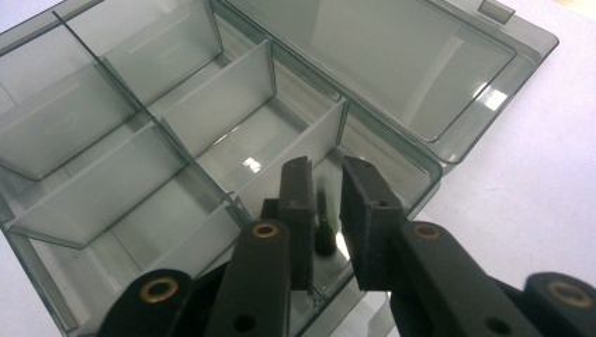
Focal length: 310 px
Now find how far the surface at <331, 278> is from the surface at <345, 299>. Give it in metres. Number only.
0.013
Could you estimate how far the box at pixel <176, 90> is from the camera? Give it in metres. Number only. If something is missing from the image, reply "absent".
0.182
